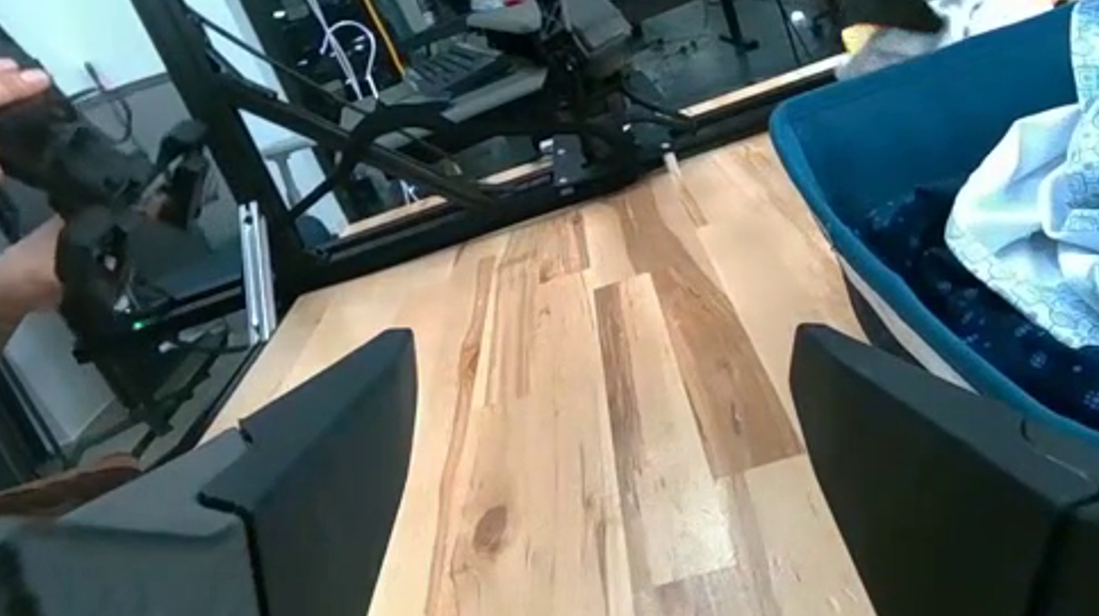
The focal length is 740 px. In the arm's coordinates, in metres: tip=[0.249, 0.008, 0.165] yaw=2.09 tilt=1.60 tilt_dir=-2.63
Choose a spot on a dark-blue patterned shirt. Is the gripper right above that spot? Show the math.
Dark-blue patterned shirt: pixel (1045, 353)
Going straight down, the gripper lands: below the image
Gap right in the image ~ 0.104 m
Gap up in the image ~ 0.088 m
Image right, in the arm's axes = (cos(yaw), sin(yaw)) = (cos(2.09), sin(2.09)) = (-0.496, 0.868)
Image up, in the arm's axes = (-sin(yaw), cos(yaw)) = (-0.868, -0.496)
Move = gap right * image right + gap up * image up = 0.104 * (-0.496, 0.868) + 0.088 * (-0.868, -0.496) = (-0.128, 0.047) m
New position = tip + move = (0.249, 0.008) + (-0.128, 0.047) = (0.121, 0.055) m
Distance to move = sqrt((-0.128)**2 + 0.047**2) = 0.136 m
Lined up (within 0.02 m)? 0.136 >= 0.02, so no
